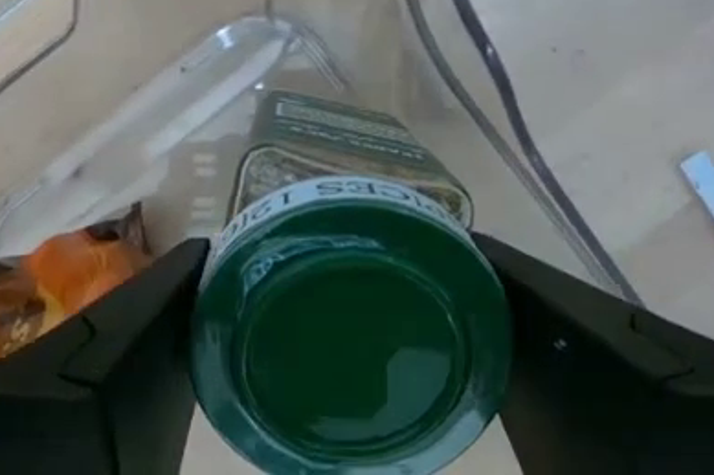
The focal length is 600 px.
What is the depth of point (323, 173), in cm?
9.8
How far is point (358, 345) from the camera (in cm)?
7.7
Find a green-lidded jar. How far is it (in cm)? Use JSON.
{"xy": [353, 321], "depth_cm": 7.6}
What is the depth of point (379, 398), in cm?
7.8
